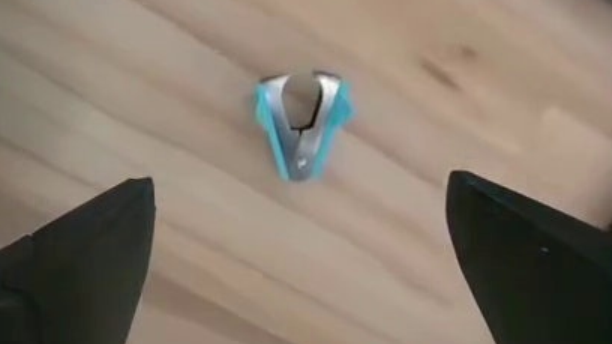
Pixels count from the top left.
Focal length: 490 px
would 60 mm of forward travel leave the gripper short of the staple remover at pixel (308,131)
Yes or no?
Yes
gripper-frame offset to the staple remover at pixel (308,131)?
Right: 1.4 cm; down: 4.0 cm; forward: 12.9 cm
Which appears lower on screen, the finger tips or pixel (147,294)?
Pixel (147,294)
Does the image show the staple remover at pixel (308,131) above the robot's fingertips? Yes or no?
Yes
